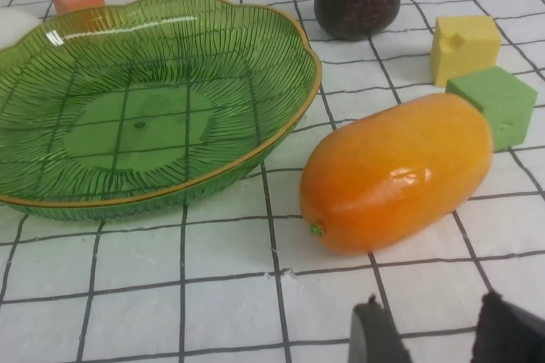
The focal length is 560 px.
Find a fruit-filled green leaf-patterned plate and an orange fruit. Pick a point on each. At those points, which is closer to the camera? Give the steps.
Fruit-filled green leaf-patterned plate: at (114, 117), depth ≈ 40.7 cm
Orange fruit: at (396, 167), depth ≈ 25.0 cm
Comparison: 25.0 < 40.7
Closer to the camera: orange fruit
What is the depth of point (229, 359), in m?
0.249
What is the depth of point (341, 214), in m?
0.250
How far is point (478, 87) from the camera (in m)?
0.316
